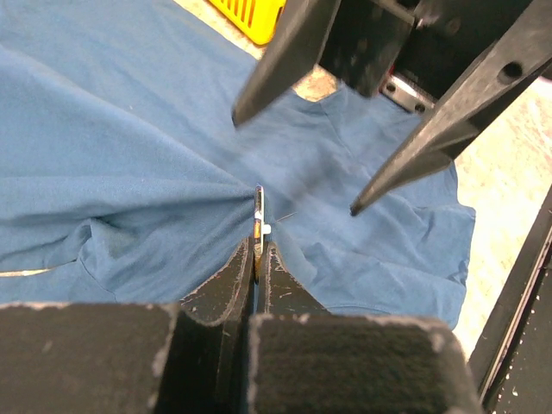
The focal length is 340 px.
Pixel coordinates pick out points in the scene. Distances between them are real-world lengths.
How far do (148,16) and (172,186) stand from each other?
29.1 cm

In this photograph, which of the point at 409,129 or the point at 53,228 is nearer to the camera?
the point at 53,228

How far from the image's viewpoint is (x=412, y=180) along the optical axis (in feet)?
0.538

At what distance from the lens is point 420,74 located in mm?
185

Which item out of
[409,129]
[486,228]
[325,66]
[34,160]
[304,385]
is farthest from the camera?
[409,129]

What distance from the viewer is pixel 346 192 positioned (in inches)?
13.74

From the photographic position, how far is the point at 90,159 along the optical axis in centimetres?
27.5

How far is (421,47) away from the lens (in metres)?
0.176

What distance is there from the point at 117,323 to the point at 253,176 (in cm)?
30.6

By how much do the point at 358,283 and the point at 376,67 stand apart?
0.177m

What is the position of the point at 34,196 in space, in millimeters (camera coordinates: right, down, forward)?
(-182, -10, 252)

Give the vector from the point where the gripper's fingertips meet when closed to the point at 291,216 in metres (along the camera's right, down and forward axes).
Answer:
(0.021, -0.011, 0.172)

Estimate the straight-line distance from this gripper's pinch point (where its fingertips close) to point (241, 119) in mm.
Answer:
63

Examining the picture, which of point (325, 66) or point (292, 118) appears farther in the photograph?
point (292, 118)

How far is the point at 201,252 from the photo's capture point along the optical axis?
0.269 metres

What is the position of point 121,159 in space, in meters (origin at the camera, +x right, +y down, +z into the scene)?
(-0.124, -0.040, 0.271)

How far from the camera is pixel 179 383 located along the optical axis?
0.041m

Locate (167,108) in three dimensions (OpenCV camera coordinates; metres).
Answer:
(-0.112, -0.106, 0.353)

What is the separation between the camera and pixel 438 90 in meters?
0.183

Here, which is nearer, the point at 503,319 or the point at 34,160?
the point at 34,160

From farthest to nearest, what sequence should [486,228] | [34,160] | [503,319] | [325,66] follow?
[486,228], [503,319], [34,160], [325,66]

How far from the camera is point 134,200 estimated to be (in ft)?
0.821

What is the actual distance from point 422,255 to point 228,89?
278 mm

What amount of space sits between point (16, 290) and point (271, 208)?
8.06 inches

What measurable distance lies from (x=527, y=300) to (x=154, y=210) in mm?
382

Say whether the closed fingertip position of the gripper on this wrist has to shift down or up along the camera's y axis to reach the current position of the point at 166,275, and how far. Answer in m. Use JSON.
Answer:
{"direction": "down", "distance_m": 0.034}

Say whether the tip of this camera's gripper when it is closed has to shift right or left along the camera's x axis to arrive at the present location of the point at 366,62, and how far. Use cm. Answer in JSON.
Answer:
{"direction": "right", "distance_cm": 5.7}
